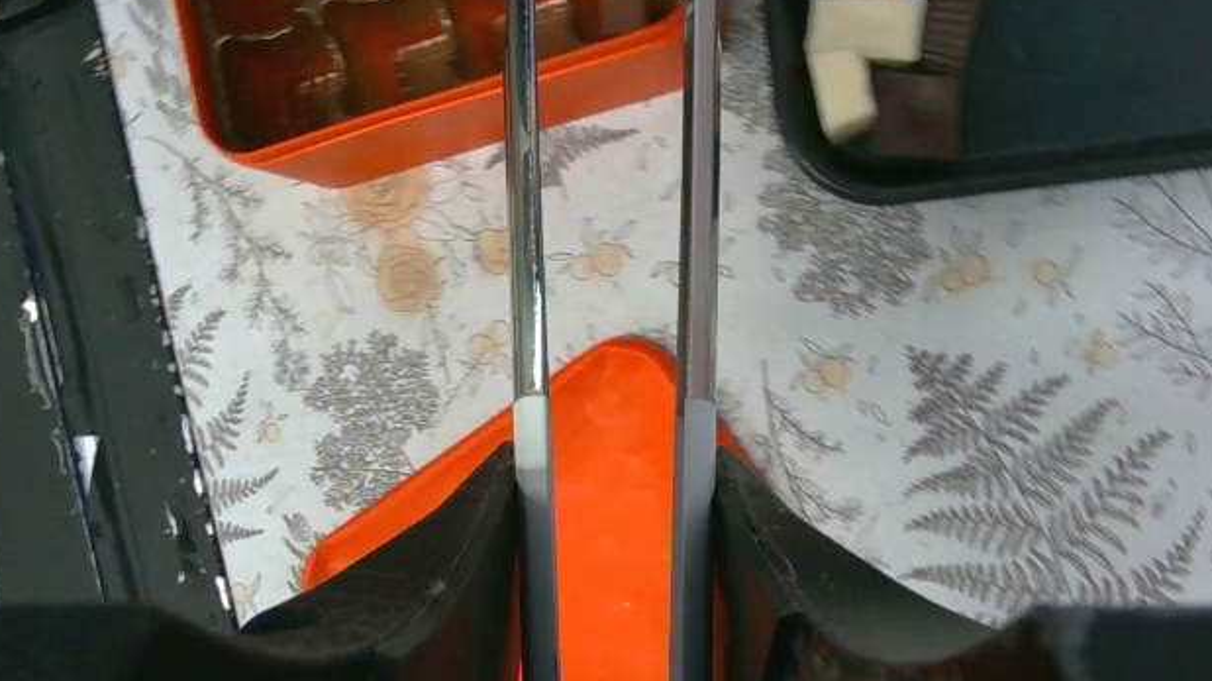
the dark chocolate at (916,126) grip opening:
2.6 cm.
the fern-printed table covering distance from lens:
29.1 cm.
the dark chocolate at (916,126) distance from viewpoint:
28.0 cm.
